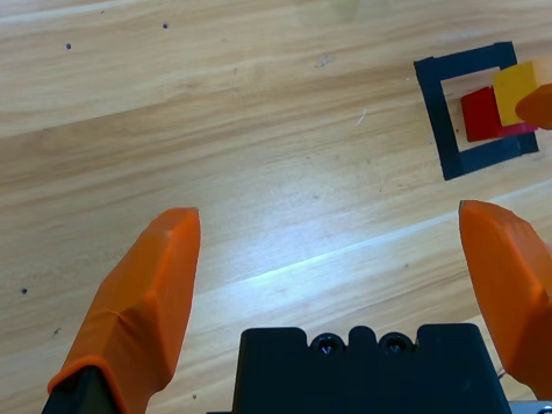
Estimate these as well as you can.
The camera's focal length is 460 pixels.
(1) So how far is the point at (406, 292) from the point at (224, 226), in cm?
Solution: 15.6 cm.
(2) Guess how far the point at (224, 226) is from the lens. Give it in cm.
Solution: 33.9 cm.
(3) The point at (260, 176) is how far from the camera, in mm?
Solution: 345 mm.
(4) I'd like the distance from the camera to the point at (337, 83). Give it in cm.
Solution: 35.8 cm.
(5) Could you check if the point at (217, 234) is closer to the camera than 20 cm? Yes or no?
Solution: No.
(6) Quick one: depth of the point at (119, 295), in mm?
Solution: 100 mm.
